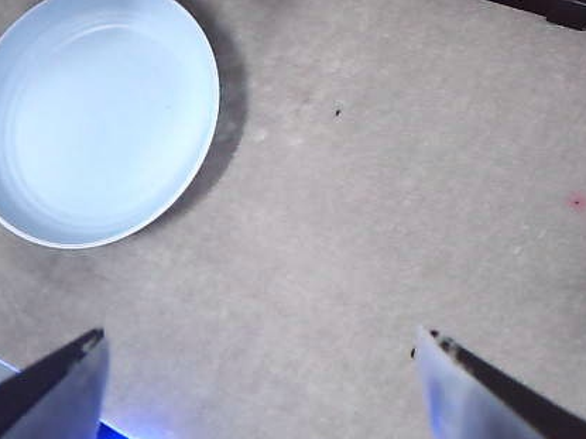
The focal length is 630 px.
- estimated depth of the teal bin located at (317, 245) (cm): Not in the image.
